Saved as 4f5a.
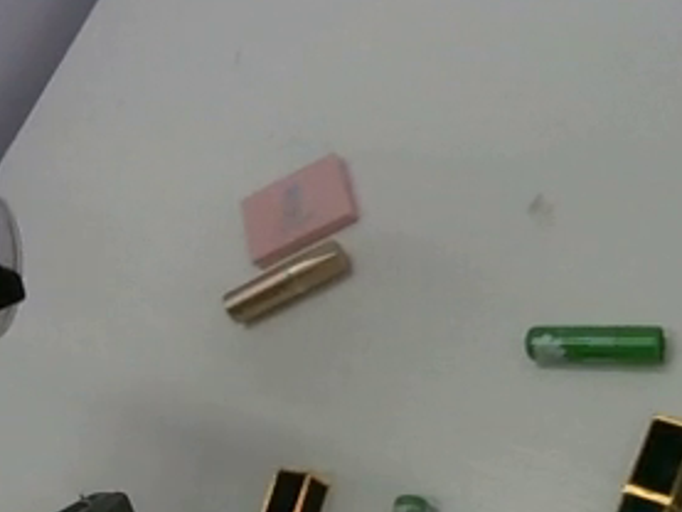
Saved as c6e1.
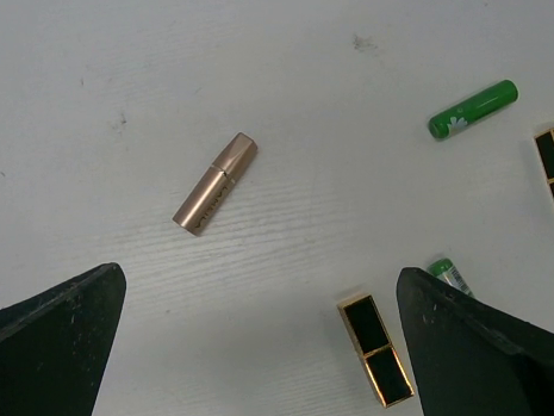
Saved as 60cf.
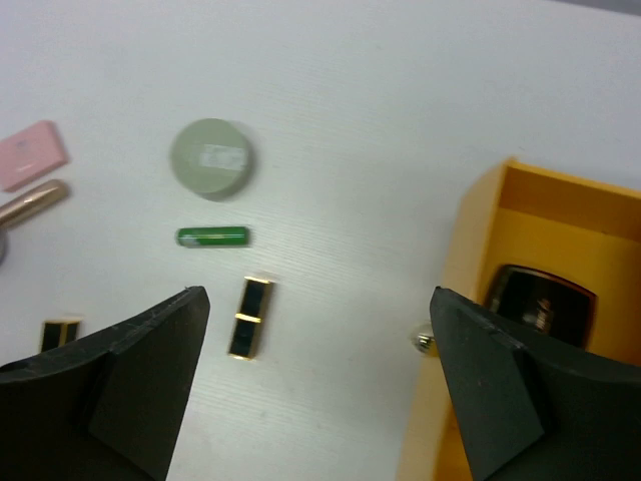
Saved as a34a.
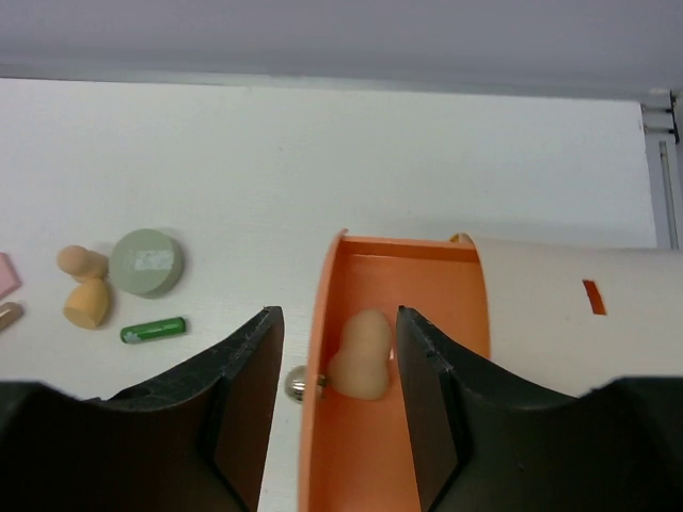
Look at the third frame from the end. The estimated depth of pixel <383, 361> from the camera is 31cm.
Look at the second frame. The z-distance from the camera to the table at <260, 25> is 36cm.
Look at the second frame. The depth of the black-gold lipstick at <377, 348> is 31cm.
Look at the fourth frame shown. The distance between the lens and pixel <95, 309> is 46cm.
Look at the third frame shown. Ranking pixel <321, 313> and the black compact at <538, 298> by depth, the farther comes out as pixel <321, 313>.
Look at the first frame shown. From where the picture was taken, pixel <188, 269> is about 65cm away.
